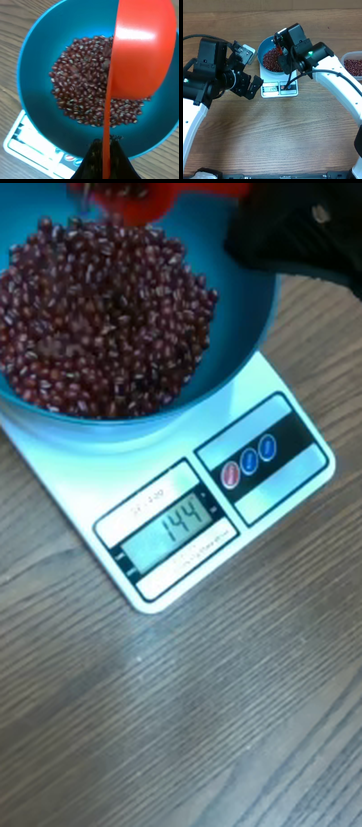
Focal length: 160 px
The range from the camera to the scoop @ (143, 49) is 8.8 cm.
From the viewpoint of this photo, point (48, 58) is 19.7 cm away.
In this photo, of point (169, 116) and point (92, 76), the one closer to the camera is point (169, 116).
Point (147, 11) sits 8.7 cm from the camera.
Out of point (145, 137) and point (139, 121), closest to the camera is point (145, 137).
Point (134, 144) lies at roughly 16.1 cm from the camera.
